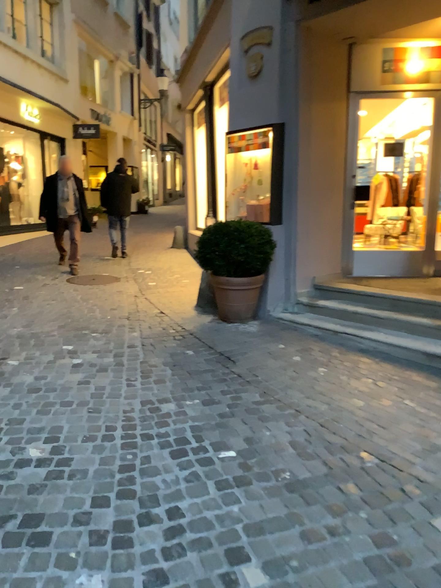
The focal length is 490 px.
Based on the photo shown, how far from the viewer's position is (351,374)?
351 centimetres

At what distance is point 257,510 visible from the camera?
6.56 feet

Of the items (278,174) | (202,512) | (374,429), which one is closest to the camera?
(202,512)

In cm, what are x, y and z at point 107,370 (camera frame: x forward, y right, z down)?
(348, -80, 59)

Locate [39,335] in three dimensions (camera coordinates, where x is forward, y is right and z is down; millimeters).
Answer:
(4191, -1560, 413)

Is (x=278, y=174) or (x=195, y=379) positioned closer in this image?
(x=195, y=379)

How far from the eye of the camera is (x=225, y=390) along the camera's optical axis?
320 centimetres

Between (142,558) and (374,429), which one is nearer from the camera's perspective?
(142,558)

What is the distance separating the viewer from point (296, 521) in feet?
6.36

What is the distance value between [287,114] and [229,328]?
2117mm

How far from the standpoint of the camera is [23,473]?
2215 mm

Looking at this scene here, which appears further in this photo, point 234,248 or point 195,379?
point 234,248

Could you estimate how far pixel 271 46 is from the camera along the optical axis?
474 centimetres

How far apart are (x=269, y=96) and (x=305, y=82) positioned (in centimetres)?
41

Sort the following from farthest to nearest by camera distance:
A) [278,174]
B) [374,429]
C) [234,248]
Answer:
[278,174] → [234,248] → [374,429]

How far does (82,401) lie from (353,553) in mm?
1798

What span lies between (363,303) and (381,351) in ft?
2.57

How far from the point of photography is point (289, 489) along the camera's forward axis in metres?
2.15

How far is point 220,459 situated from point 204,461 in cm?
8

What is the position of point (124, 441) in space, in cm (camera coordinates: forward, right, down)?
(252, -50, 80)

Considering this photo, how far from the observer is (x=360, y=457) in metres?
2.43

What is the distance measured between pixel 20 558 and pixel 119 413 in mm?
1139

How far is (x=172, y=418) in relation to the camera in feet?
9.15
